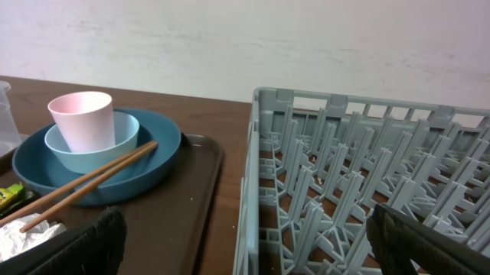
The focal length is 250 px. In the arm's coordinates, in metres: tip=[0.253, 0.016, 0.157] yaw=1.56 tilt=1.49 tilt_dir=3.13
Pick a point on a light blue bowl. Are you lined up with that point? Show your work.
Light blue bowl: pixel (125, 131)
Spot straight below the gripper: below the picture
Gap right in the picture ~ -0.177 m
Gap up in the picture ~ 0.274 m
Picture right, in the arm's axes = (cos(yaw), sin(yaw)) = (cos(1.56), sin(1.56)) = (0.011, 1.000)
Picture up, in the arm's axes = (-sin(yaw), cos(yaw)) = (-1.000, 0.011)
Move = gap right * picture right + gap up * picture up = -0.177 * (0.011, 1.000) + 0.274 * (-1.000, 0.011) = (-0.276, -0.174) m
New position = tip + move = (0.253, 0.016) + (-0.276, -0.174) = (-0.023, -0.158) m
Distance to move = sqrt((-0.276)**2 + (-0.174)**2) = 0.326 m
Lined up (within 0.02 m)? 0.326 >= 0.02, so no
